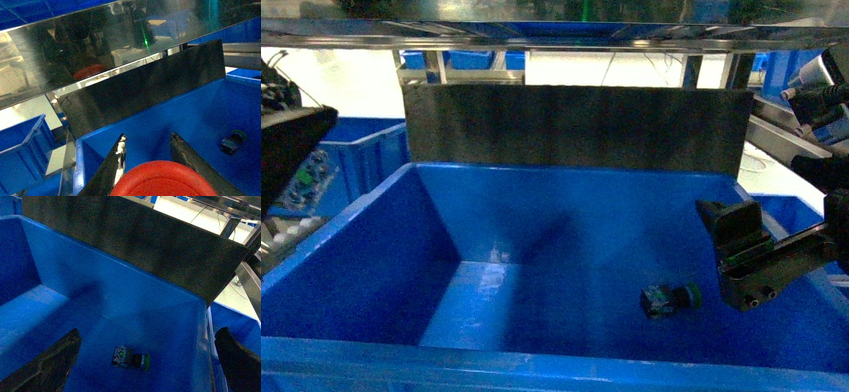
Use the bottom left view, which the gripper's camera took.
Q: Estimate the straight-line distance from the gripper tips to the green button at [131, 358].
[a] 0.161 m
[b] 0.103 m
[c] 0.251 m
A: [c] 0.251 m
